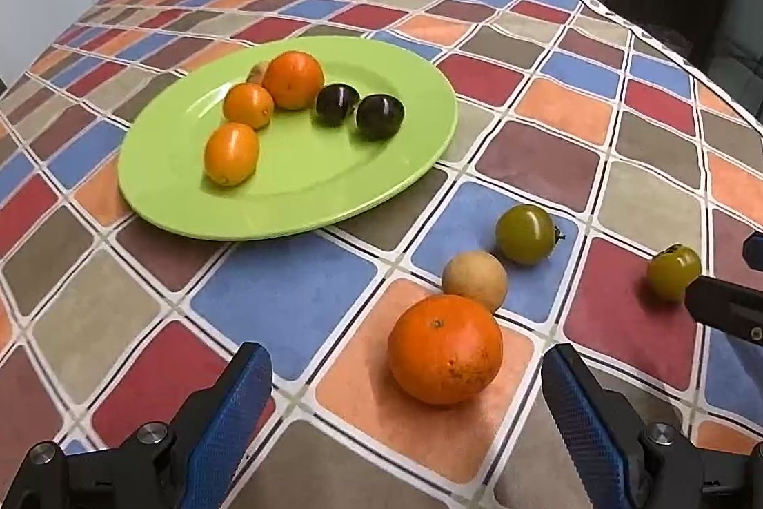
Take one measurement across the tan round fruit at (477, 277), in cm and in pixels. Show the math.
Actual span ~ 2.6 cm
Endpoints: (446, 264), (507, 290)
Span in the image = sqrt((507 - 446)**2 + (290 - 264)**2) = 66 px
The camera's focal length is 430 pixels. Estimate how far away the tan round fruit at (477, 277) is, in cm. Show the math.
Depth = focal length * actual span / span in the image = 430 * 2.6 / 66 = 16.9 cm
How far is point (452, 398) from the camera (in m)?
0.135
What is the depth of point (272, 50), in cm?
31.2
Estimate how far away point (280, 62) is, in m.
0.248
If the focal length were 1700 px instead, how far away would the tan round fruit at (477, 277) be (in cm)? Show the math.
Depth = focal length * actual span / span in the image = 1700 * 2.6 / 66 = 67.0 cm
